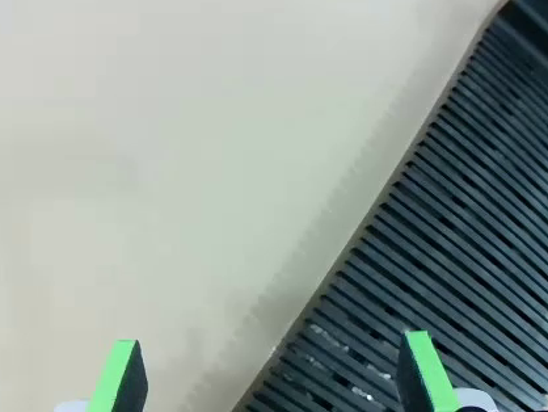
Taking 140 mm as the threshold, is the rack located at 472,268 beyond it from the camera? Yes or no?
yes
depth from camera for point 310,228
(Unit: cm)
27.5 cm, roughly.
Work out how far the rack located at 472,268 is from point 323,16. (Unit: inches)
Somewhere around 7.5 in.
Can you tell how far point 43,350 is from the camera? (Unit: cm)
Roughly 24.1 cm from the viewpoint.
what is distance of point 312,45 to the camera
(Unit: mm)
Its depth is about 298 mm.
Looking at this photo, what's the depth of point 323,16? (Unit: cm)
That's 30.3 cm.
